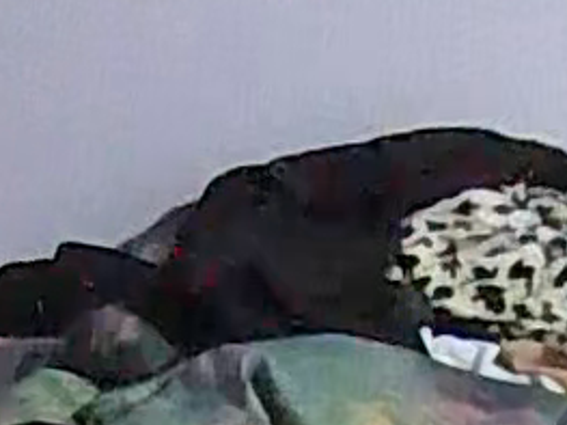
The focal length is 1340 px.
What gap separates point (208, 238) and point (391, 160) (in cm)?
18.7

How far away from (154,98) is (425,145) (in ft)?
0.844

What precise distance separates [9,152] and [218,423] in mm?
543

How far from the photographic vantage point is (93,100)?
112.3 centimetres

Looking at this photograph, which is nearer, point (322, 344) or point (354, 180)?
point (322, 344)

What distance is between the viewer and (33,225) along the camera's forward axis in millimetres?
1260

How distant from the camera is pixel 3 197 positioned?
1240 millimetres

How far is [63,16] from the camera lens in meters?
1.022

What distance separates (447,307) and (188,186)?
269 mm

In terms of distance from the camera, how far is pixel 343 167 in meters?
1.146

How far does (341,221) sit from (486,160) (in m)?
0.178

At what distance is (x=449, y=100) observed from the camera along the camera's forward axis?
1496 mm

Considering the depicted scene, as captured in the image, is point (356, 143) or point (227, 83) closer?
point (227, 83)

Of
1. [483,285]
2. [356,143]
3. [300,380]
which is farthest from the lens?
[356,143]

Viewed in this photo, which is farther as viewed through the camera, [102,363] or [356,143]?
[356,143]

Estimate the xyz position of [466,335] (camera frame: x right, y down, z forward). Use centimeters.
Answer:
(13.6, 9.2, 101.2)

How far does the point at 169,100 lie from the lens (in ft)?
3.590

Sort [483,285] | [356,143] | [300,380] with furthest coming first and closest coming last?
[356,143], [483,285], [300,380]

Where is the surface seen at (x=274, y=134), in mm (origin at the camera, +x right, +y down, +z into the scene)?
(-8, -66, 1144)

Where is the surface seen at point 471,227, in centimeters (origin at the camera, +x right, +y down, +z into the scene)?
(15.3, 1.3, 111.4)

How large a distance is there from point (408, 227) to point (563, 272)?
13.2cm

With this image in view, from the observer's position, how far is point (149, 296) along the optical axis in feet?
3.567

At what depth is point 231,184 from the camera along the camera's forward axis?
1131 millimetres
